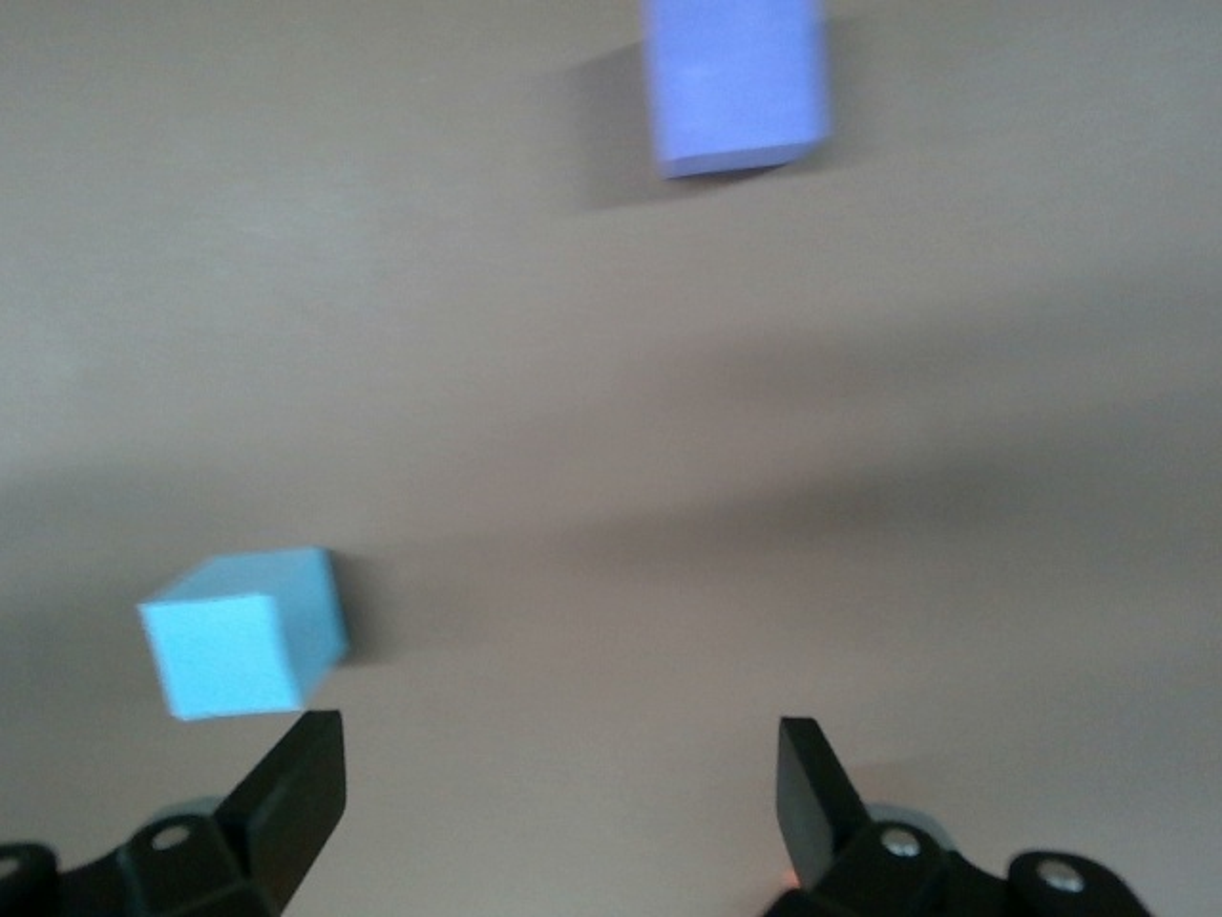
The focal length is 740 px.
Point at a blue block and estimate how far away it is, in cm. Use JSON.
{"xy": [243, 635], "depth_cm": 34.4}
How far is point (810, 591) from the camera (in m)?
0.389
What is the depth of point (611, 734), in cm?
41.6
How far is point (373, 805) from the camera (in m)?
0.434
